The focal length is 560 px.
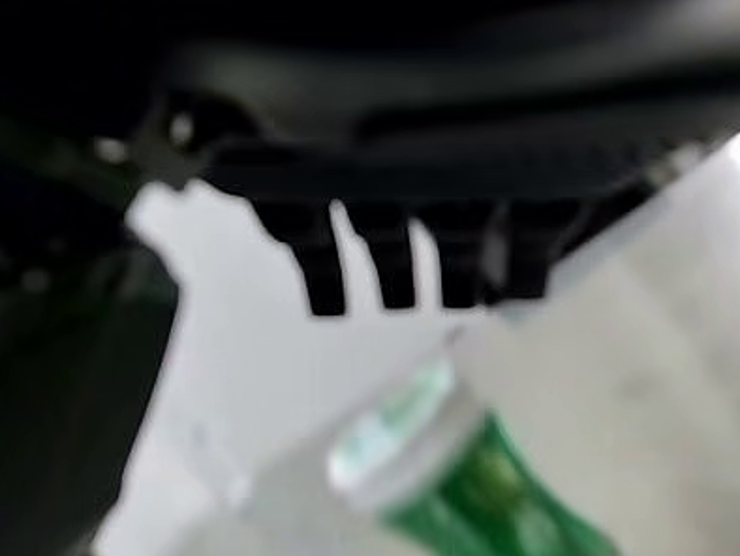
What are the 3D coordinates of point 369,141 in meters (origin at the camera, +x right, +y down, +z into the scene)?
(0.000, -0.015, 0.064)

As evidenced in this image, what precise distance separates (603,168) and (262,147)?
41mm

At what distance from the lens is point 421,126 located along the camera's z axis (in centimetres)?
6.0

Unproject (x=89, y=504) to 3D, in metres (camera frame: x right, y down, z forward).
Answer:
(-0.048, 0.040, 0.105)

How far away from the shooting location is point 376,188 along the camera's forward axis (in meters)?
0.077

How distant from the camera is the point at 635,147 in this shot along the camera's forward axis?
61 millimetres

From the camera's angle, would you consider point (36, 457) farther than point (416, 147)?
Yes

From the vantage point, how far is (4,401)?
0.280ft

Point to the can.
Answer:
(493,523)

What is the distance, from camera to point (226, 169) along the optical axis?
0.078m

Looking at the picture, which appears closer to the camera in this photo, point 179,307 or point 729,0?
point 729,0

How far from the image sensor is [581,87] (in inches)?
2.10

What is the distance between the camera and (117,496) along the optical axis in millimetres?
111

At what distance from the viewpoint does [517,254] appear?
0.119m

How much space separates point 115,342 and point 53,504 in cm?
3.0

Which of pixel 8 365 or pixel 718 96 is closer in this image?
pixel 718 96
